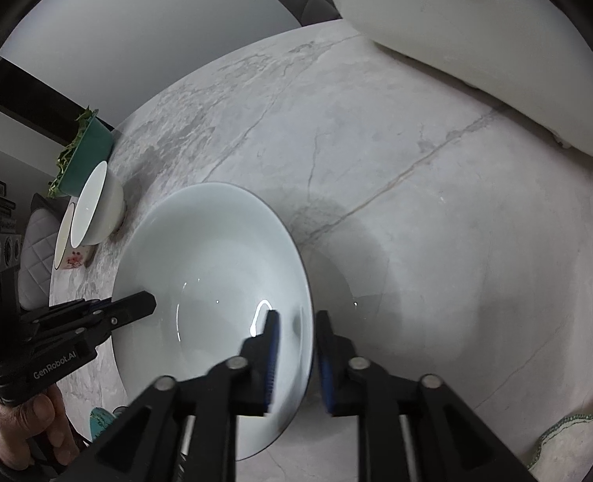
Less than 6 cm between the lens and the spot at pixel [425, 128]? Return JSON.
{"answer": false}

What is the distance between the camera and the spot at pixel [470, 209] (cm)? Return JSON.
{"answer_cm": 12.6}

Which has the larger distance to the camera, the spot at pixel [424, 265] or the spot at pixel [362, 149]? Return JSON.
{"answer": "spot at pixel [362, 149]"}

